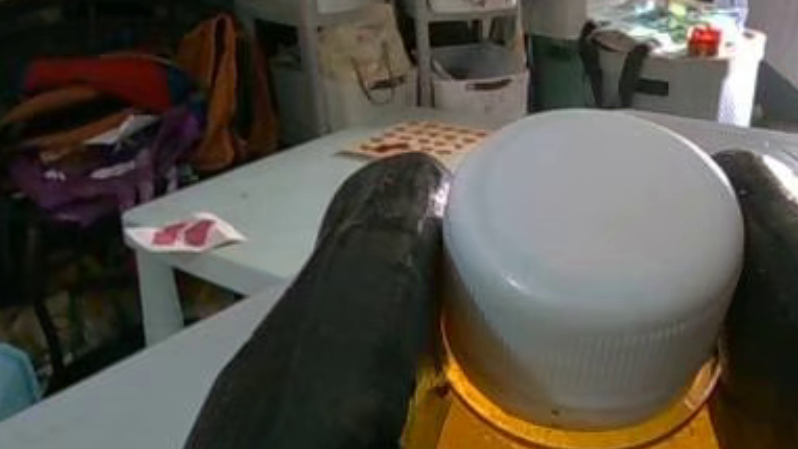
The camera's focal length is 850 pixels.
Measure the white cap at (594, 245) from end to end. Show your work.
Real size ~ 3.2 cm
Edge pixels: (594, 111), (594, 429)
Size in the image = 429 - 111 = 318 px
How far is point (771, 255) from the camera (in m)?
0.074
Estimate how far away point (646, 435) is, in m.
0.080
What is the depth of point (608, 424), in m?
0.078
